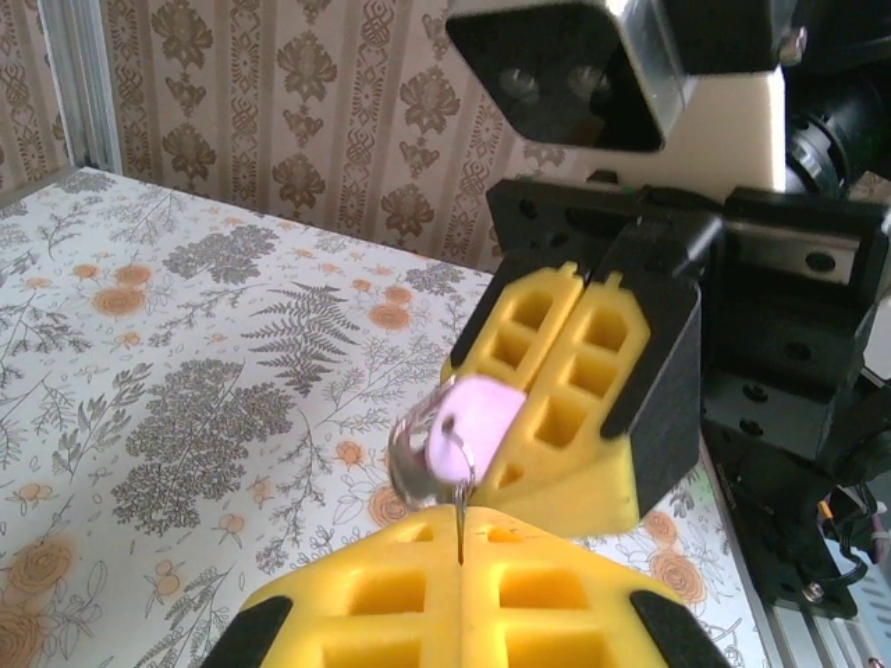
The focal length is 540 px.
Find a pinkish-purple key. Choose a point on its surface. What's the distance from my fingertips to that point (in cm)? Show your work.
Where the fingertips would meet: pixel (460, 533), depth ≈ 9.4 cm
Pinkish-purple key: pixel (478, 411), depth ≈ 11.1 cm
Forward = object depth - fingertip depth = 11.1 - 9.4 = 1.7 cm
Right of the fingertips ≈ 0.4 cm
Down from the fingertips ≈ -1.9 cm
Total distance = sqrt(forward^2 + right^2 + down^2) = sqrt(1.7^2 + 0.4^2 + (-1.9)^2) = 2.6 cm
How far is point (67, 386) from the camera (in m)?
0.39
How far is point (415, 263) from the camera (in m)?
0.63
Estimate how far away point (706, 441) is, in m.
0.47
